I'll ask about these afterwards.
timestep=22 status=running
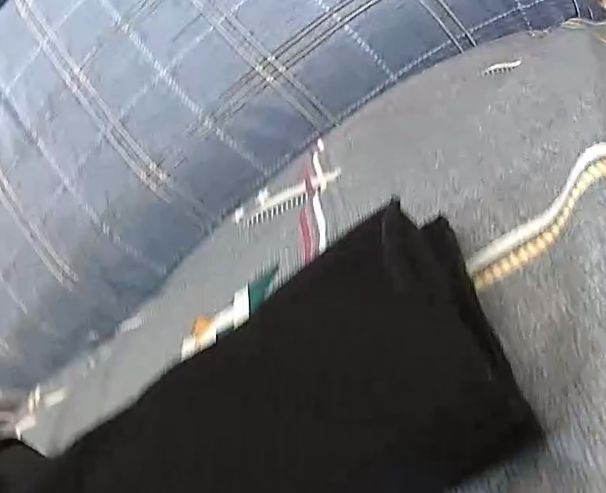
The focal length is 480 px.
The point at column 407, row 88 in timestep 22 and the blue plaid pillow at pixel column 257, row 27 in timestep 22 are 0.156 meters apart.
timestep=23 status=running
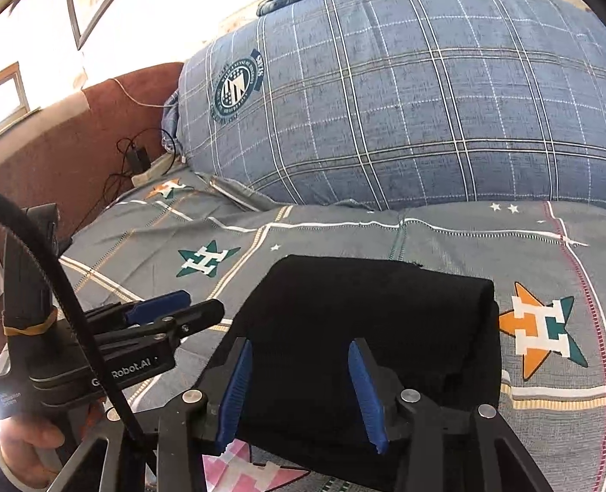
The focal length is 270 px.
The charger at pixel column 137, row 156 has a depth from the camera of 0.543 meters.
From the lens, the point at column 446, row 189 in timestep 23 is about 0.368 meters away.
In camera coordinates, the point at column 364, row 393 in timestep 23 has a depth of 0.083 meters.
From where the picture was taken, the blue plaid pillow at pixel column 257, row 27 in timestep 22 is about 0.442 meters away.
